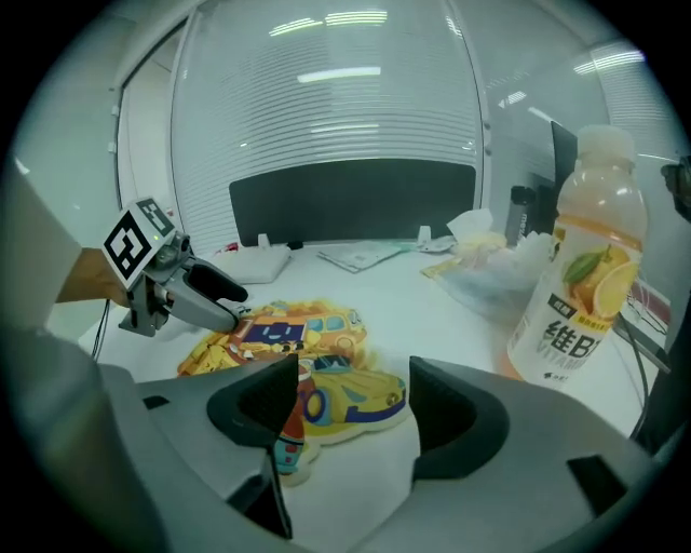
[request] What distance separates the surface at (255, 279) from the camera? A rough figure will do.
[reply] 31 centimeters
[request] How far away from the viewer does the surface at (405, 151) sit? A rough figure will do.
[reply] 41 centimeters
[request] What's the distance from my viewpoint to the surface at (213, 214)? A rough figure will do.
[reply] 53 centimeters
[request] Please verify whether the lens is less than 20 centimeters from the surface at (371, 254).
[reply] no
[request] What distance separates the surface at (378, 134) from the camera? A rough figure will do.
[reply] 39 centimeters
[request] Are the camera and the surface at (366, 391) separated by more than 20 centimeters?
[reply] no
